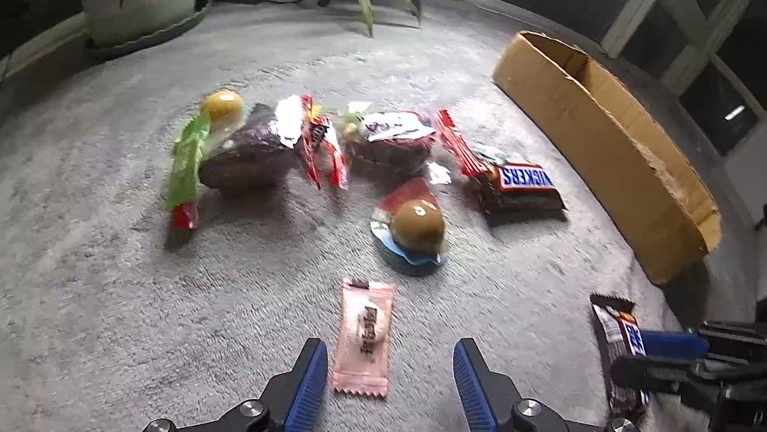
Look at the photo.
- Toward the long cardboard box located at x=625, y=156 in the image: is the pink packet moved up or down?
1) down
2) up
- 2) up
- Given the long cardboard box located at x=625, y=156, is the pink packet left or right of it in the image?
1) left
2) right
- 1) left
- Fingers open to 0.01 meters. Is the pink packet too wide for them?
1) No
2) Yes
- 2) Yes
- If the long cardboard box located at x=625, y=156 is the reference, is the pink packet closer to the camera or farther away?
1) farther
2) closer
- 2) closer
